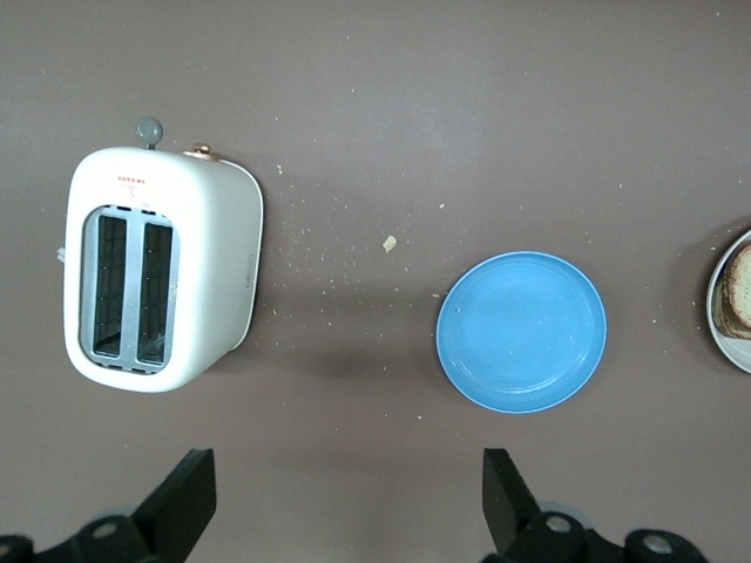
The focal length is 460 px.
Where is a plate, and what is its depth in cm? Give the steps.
Location: (522, 325)
Opposite edges: (437, 332), (606, 332)
Apparent size = 606 - 437 = 169 px
True size: about 19.8 cm
Distance = focal length * true size / apparent size = 460 * 19.8 / 169 = 53.9 cm
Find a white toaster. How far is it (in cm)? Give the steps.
Location: (162, 228)
Opposite edges: (148, 391), (171, 152)
Apparent size = sqrt((171 - 148)^2 + (391 - 152)^2) = 240 px
True size: about 21.6 cm
Distance = focal length * true size / apparent size = 460 * 21.6 / 240 = 41.4 cm
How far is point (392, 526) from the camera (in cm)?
61.4
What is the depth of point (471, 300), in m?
0.547
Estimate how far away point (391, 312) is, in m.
0.560
